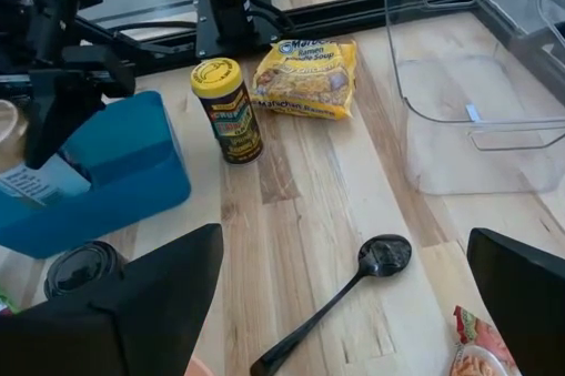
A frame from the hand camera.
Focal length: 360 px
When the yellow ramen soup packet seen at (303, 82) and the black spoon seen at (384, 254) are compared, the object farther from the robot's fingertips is the yellow ramen soup packet.
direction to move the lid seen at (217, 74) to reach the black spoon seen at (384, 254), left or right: right
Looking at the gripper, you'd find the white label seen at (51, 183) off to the left in this shot.
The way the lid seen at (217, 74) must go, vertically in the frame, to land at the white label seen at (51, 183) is down.
